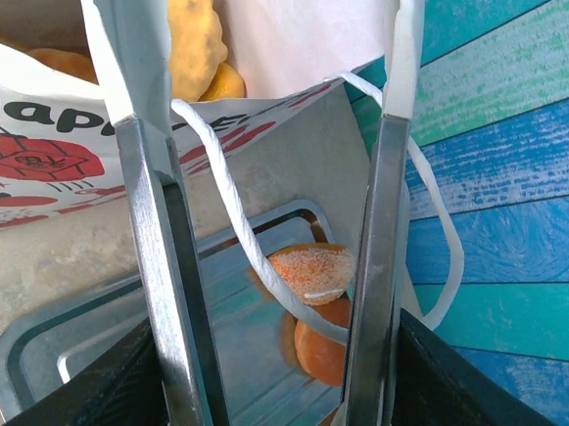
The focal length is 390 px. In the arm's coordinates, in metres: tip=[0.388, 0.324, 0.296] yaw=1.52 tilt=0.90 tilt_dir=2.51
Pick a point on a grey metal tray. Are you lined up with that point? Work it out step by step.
Grey metal tray: at (48, 346)
Where the gripper would land, going straight down: (279, 327)
Error right in the image ≈ -0.029 m
Error up in the image ≈ -0.035 m
Image right, in the arm's axes = (cos(yaw), sin(yaw)) = (cos(1.52), sin(1.52)) = (0.051, 0.999)
Image up, in the arm's axes = (-sin(yaw), cos(yaw)) = (-0.999, 0.051)
Move = error right × image right + error up × image up = -0.029 × (0.051, 0.999) + (-0.035) × (-0.999, 0.051) = (0.033, -0.031) m
Goal = tip + move = (0.388, 0.324) + (0.033, -0.031) = (0.421, 0.293) m
Distance to move = √(0.033² + (-0.031)²) = 0.045 m
Lined up (within 0.02 m)? 0.045 ≥ 0.02, so no
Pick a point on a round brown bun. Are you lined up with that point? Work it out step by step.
Round brown bun: at (317, 269)
Where the gripper would land, going straight down: (279, 327)
Error right in the image ≈ 0.202 m
Error up in the image ≈ 0.028 m
Image right, in the arm's axes = (cos(yaw), sin(yaw)) = (cos(1.52), sin(1.52)) = (0.051, 0.999)
Image up, in the arm's axes = (-sin(yaw), cos(yaw)) = (-0.999, 0.051)
Move = error right × image right + error up × image up = 0.202 × (0.051, 0.999) + 0.028 × (-0.999, 0.051) = (-0.018, 0.203) m
Goal = tip + move = (0.388, 0.324) + (-0.018, 0.203) = (0.370, 0.527) m
Distance to move = √((-0.018)² + 0.203²) = 0.204 m
Lined up (within 0.02 m)? 0.204 ≥ 0.02, so no
